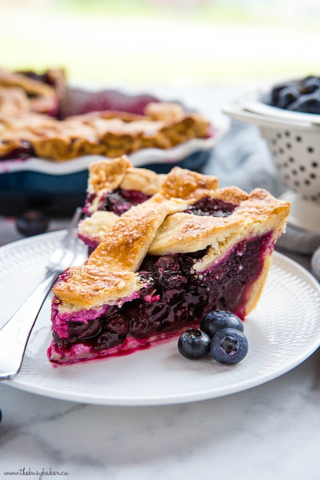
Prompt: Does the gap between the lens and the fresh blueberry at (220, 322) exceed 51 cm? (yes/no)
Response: No

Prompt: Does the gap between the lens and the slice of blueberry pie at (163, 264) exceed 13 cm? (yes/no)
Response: Yes

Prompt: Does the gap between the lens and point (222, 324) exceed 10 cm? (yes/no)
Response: Yes

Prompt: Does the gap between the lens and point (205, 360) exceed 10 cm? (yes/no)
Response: Yes

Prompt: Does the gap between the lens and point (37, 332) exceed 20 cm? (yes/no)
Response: Yes

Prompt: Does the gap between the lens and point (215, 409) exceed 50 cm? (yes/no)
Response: No

